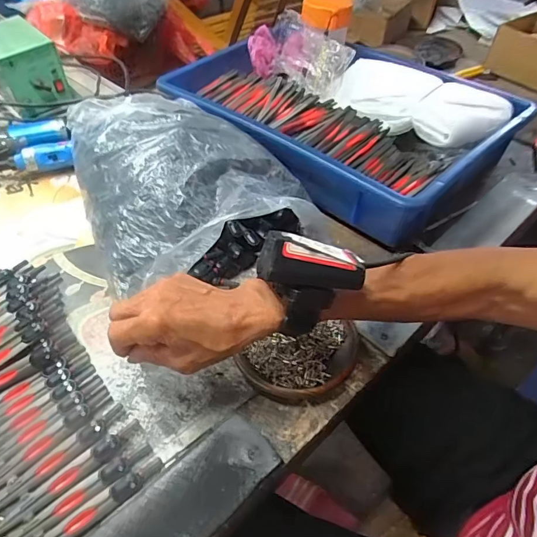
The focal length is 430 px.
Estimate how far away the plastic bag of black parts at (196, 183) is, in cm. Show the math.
Opposite edges: (94, 243), (297, 179)
True span ≈ 25.2 cm
Apparent span = √((297 − 94)² + (243 − 179)²) = 213 px
Depth = focal length × true span / apparent span = 430 × 25.2 / 213 = 50.9 cm
